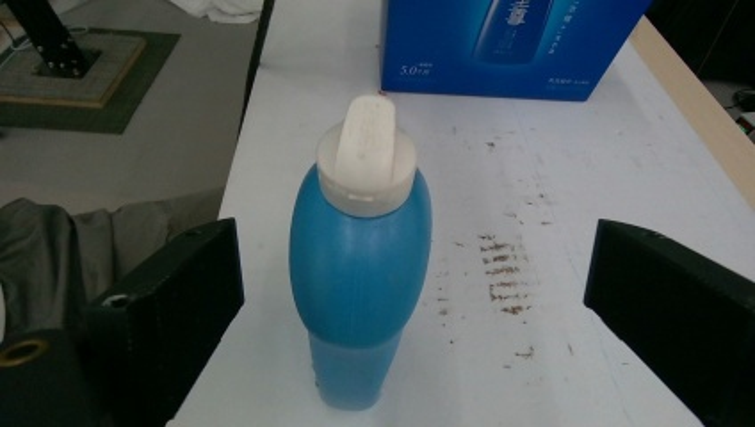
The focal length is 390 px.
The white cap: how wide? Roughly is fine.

3 cm.

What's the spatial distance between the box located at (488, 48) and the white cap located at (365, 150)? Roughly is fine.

34 cm.

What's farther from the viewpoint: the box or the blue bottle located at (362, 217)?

The box.

